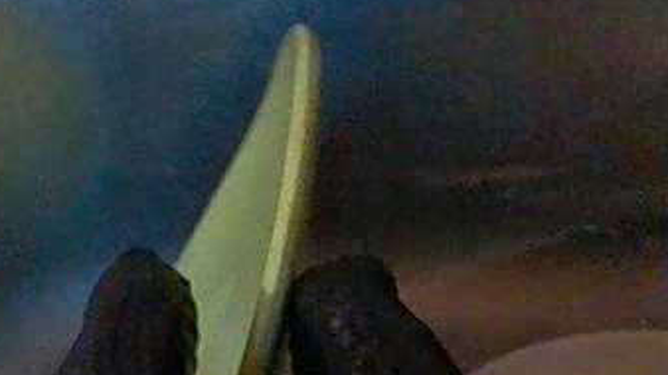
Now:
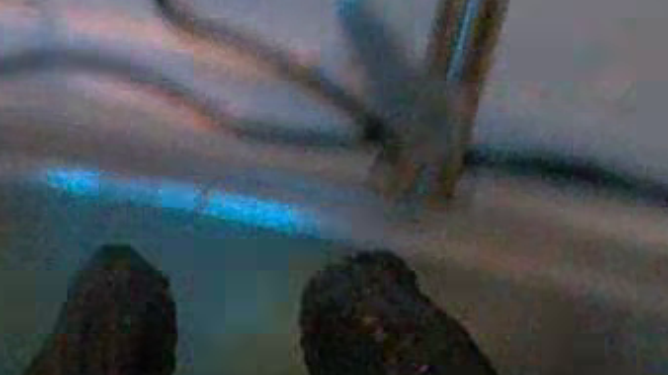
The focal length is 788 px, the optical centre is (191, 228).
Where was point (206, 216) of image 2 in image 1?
out of view
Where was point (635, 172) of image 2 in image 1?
out of view
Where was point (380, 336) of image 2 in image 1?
on the gripper
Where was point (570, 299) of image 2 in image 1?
out of view
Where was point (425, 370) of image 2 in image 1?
on the gripper
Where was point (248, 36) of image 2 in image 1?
out of view
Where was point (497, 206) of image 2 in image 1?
out of view
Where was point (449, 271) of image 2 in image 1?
out of view
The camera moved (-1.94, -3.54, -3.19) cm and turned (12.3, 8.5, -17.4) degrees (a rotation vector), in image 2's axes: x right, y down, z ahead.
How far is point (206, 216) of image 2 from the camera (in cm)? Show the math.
In image 1: out of view, so can't triangulate
Depth ~ 33.0 cm
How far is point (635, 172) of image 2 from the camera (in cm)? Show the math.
In image 1: out of view, so can't triangulate
Depth ~ 37.1 cm
